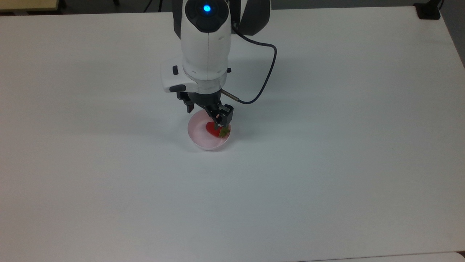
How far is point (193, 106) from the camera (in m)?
0.81
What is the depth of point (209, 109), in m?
0.72
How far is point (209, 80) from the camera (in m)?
0.59
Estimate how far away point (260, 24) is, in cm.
59.9
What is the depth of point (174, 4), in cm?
56.3
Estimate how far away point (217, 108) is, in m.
0.71
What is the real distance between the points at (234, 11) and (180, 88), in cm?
17.0
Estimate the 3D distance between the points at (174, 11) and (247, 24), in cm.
13.2
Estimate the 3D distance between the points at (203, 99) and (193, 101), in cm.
3.0
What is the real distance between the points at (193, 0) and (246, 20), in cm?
11.9
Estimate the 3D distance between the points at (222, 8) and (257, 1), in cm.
9.5
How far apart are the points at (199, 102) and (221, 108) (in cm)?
5.8
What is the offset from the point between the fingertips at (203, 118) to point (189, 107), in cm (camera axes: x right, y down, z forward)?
-3.4, -2.7, -2.0
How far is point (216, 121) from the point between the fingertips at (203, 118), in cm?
6.7
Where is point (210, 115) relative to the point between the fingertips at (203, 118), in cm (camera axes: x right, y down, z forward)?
2.0, -0.3, -7.2
